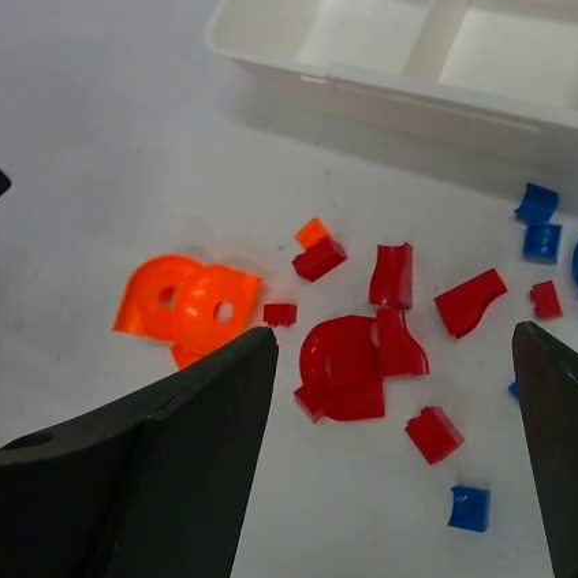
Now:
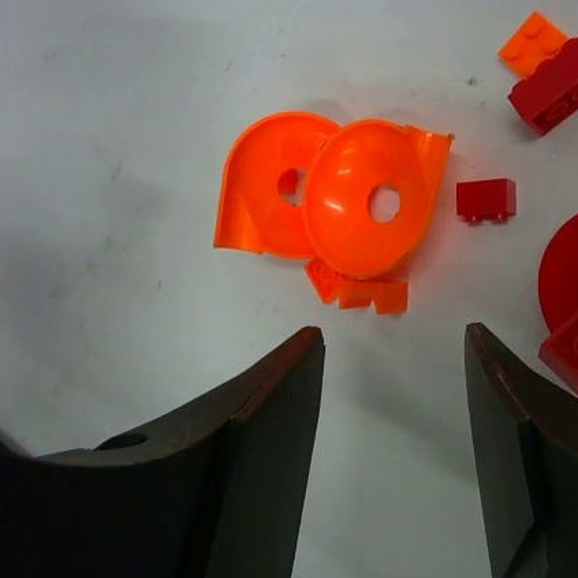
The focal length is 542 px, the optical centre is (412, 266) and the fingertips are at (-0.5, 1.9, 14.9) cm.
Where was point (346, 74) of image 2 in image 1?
[211, 232]
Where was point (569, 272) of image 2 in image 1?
[314, 354]
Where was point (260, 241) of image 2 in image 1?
[143, 328]
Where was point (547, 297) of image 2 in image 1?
[303, 366]
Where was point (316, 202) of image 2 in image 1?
[181, 308]
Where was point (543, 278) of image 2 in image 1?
[302, 355]
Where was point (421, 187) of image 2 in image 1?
[243, 304]
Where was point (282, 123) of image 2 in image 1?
[166, 260]
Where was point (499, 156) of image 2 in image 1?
[289, 290]
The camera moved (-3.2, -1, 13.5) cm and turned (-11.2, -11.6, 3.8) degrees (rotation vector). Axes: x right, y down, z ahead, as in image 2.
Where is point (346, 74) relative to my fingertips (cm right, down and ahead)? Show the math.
Match in image 1: (211, 232)
Lens distortion: small
Without the rotation = (211, 232) rotated by (11.2, 11.6, -3.8) degrees = (320, 137)
Disparity in y = 137 - 74 = 63 px
Pixels from centre = 137 - 266 = -129 px
Depth = (focal length * move down - pixels from centre * move ahead) / disparity = (542 * (-1) - (-129) * 13.5) / 63 = (-542 - (-1741.5)) / 63 = 1199.5 / 63 = 19.0 cm
Right of the camera = (x - centre x) * depth / focal length = (346 - 412) * 19.0 / 542 = -2.3 cm
Down from the camera = (y - centre y) * depth / focal length = (74 - 266) * 19.0 / 542 = -6.7 cm
From the fingertips = (right, down, depth) - fingertips = (-2.3, -6.7, 19.0) - (-0.5, 1.9, 14.9) = (-1.8, -8.6, 4.1) cm
Between the fingers? no
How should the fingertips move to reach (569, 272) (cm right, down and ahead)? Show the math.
Match in image 1: (314, 354)
Lens distortion: small
Without the rotation = (314, 354) rotated by (11.2, 11.6, -3.8) degrees = (428, 249)
Disparity in x = 428 - 569 = -141 px
Pixels from centre = 428 - 412 = 16 px
Depth = (focal length * move right - pixels from centre * move ahead) / disparity = (542 * (-3.2) - 16 * 13.5) / (-141) = (-1734.4 - 216) / (-141) = -1950.4 / (-141) = 13.8 cm
Right of the camera = (x - centre x) * depth / focal length = (569 - 412) * 13.8 / 542 = 4.0 cm
Down from the camera = (y - centre y) * depth / focal length = (272 - 266) * 13.8 / 542 = 0.2 cm
From the fingertips = (right, down, depth) - fingertips = (4.0, 0.2, 13.8) - (-0.5, 1.9, 14.9) = (4.5, -1.7, -1.1) cm
Between the fingers? no
